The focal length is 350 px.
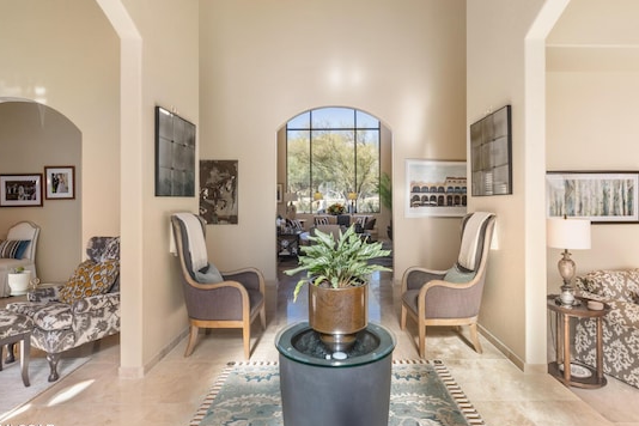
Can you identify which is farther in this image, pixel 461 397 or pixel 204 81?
pixel 204 81

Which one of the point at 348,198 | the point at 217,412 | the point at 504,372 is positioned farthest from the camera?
the point at 348,198

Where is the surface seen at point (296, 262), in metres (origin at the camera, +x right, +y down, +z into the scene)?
(-0.53, 1.13, 8.30)

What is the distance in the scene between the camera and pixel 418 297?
3366mm

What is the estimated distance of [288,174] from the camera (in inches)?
503

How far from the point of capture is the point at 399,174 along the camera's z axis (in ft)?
18.3

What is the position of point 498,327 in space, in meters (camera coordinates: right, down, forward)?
(1.73, 1.09, 3.41)

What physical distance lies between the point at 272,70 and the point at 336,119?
24.4 feet

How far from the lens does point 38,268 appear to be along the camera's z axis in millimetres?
6164

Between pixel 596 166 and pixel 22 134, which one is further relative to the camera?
pixel 22 134

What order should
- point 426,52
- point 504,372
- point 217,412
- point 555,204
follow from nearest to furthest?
point 217,412
point 504,372
point 555,204
point 426,52

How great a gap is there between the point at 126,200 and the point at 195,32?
7.68 feet

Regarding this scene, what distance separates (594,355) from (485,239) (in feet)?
4.33

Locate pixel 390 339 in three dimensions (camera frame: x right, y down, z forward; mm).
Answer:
(371, 648, 1851)

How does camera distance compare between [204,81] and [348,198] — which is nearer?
[204,81]

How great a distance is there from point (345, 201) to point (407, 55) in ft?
24.8

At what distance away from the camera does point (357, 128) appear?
1262 centimetres

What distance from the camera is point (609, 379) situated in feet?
9.61

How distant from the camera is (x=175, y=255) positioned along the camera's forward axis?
3629mm

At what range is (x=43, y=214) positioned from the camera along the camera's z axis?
245 inches

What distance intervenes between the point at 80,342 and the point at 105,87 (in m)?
3.19

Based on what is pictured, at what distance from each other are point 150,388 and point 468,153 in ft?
12.5

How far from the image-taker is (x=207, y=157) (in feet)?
18.6
